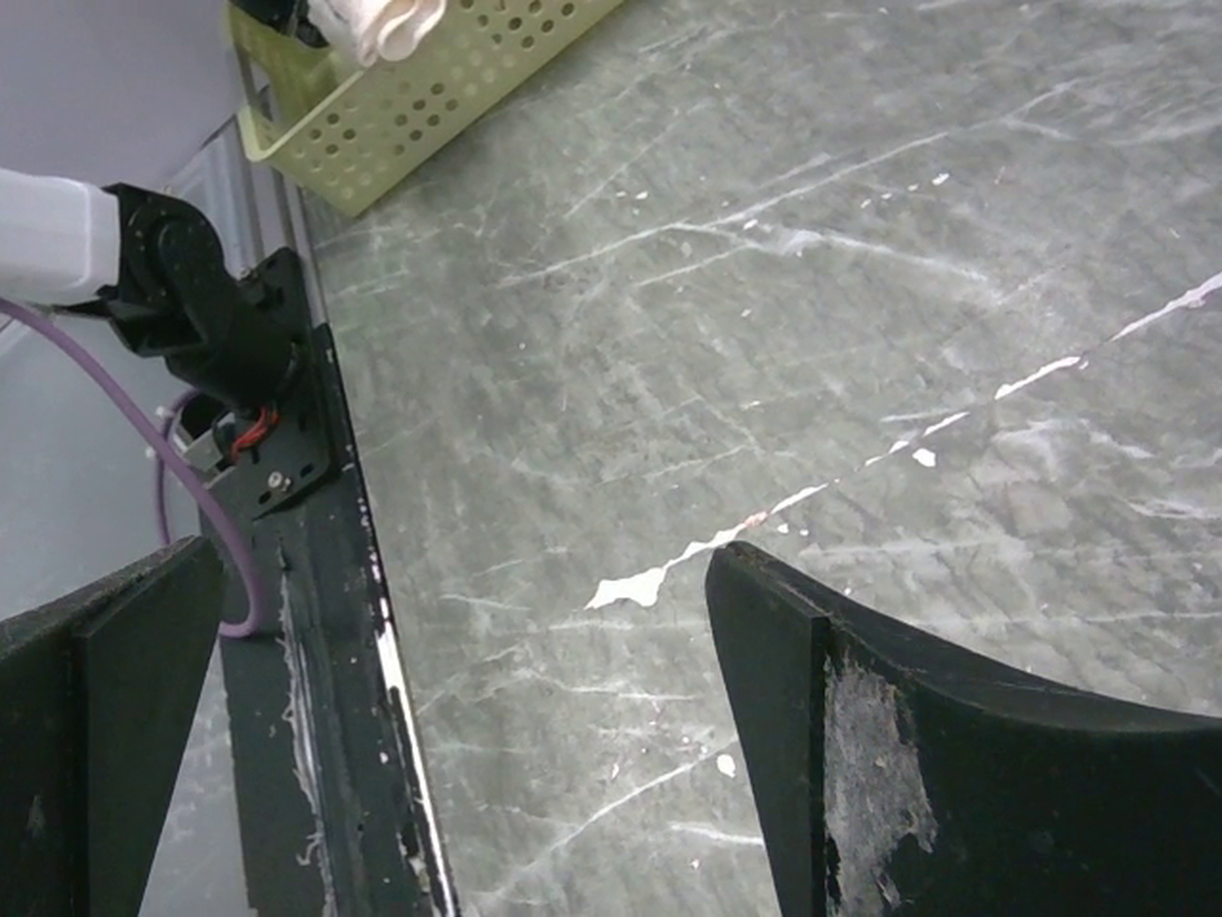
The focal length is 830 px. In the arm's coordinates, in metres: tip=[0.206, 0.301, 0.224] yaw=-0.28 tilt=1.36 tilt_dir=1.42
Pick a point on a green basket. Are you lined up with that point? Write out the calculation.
Green basket: pixel (371, 119)
Spot straight below the gripper: (774, 718)
Error right in the picture ≈ -0.180 m
Error up in the picture ≈ 0.360 m
Picture right, in the arm's axes = (cos(yaw), sin(yaw)) = (cos(-0.28), sin(-0.28)) = (0.961, -0.276)
Picture up, in the arm's axes = (-sin(yaw), cos(yaw)) = (0.276, 0.961)
Move = error right * picture right + error up * picture up = -0.180 * (0.961, -0.276) + 0.360 * (0.276, 0.961) = (-0.074, 0.396) m
Target = tip + move = (0.206, 0.301) + (-0.074, 0.396) = (0.132, 0.697) m
Length of the move = sqrt((-0.074)^2 + 0.396^2) = 0.403 m
Lined up (within 0.02 m)? 0.403 >= 0.02, so no
